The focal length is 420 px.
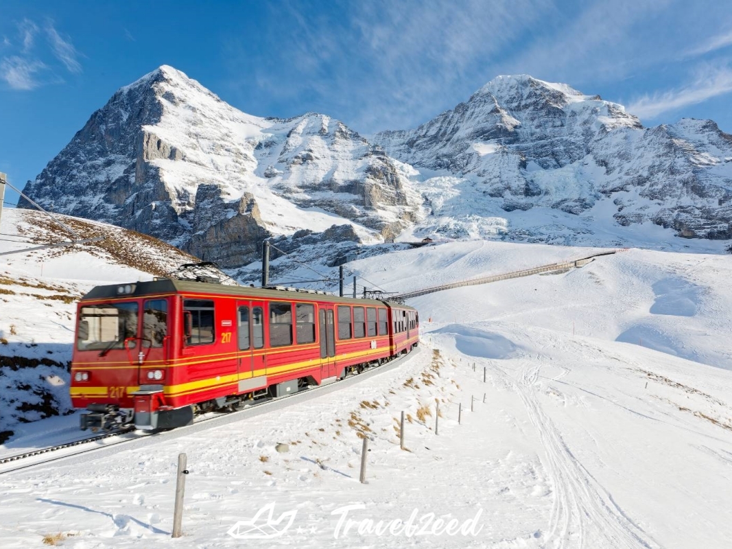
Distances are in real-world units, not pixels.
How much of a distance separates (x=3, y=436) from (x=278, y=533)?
28.1 ft

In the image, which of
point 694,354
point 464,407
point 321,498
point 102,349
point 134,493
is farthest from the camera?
point 694,354

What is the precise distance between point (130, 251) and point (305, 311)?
2768cm

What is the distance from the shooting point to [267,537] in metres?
6.09

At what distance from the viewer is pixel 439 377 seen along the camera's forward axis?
82.9ft

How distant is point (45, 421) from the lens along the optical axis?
11.5 meters

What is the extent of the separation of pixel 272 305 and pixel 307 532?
7.31 metres

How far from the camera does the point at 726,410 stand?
30.3 m

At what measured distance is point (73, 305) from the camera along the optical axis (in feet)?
62.5

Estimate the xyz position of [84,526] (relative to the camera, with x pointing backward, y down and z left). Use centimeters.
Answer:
(-543, 328, 366)

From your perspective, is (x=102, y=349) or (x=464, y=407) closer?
(x=102, y=349)

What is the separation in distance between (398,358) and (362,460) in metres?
18.3

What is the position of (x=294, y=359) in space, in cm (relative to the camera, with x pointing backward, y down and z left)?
(-1383, 279, 235)

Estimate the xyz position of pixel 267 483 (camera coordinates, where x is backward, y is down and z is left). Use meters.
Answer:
(-7.98, 3.96, 1.87)

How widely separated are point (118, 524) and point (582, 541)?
857cm

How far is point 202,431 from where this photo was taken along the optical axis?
32.3 ft

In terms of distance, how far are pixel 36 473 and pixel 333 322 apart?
35.4 feet

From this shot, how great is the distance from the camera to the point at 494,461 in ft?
44.5

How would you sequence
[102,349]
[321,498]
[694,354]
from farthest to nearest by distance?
[694,354] > [102,349] > [321,498]

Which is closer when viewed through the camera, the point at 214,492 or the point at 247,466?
the point at 214,492

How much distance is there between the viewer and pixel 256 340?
11.9 meters

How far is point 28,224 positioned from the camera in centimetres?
3438

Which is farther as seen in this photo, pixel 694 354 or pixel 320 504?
pixel 694 354
